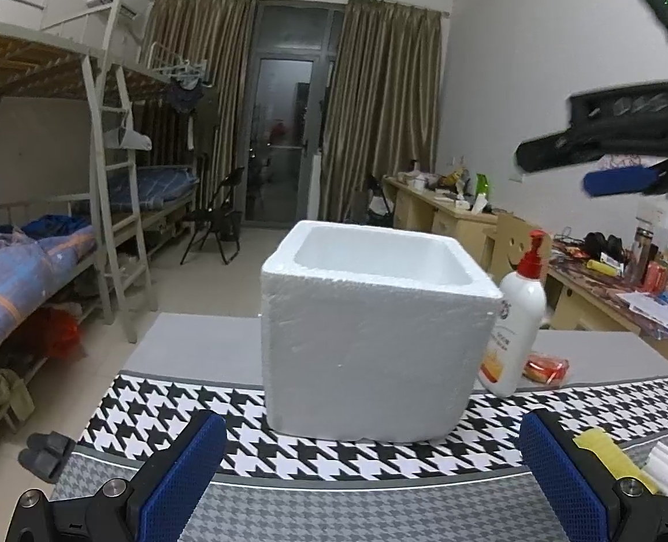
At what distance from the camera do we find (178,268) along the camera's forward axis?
2.668 m

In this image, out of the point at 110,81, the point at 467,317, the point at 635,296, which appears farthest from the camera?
the point at 110,81

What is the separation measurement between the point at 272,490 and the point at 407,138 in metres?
3.809

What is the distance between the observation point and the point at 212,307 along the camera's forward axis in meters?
2.104

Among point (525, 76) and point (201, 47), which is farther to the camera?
point (201, 47)

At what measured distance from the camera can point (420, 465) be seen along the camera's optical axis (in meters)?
0.274

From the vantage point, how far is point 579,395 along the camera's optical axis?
0.370m

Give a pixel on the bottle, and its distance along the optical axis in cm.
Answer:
(514, 326), 34.4 cm

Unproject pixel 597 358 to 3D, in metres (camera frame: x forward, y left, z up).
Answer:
(0.462, -0.439, -0.137)

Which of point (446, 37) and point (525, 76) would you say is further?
point (446, 37)

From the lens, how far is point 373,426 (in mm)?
290

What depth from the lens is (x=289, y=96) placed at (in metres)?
3.543

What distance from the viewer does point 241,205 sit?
3.874 m

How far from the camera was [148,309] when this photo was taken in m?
1.995

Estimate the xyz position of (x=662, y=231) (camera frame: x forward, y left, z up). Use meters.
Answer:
(0.940, -1.262, 0.203)

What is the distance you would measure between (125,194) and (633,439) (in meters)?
3.322

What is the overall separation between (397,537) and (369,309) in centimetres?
17.3

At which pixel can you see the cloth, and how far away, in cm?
[341, 518], 22.0 cm

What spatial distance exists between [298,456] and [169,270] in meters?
2.645
